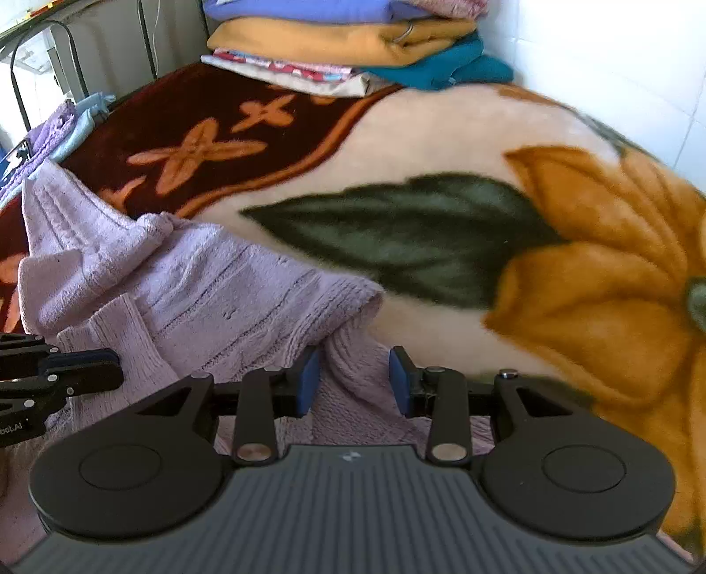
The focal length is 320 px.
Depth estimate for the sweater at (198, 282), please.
20.5 centimeters.
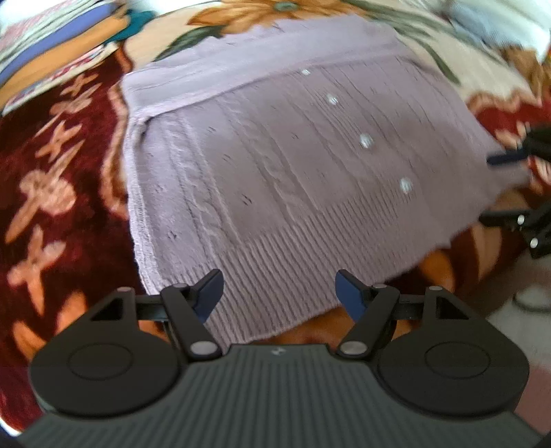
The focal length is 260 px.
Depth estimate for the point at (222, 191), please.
20.9 centimeters.
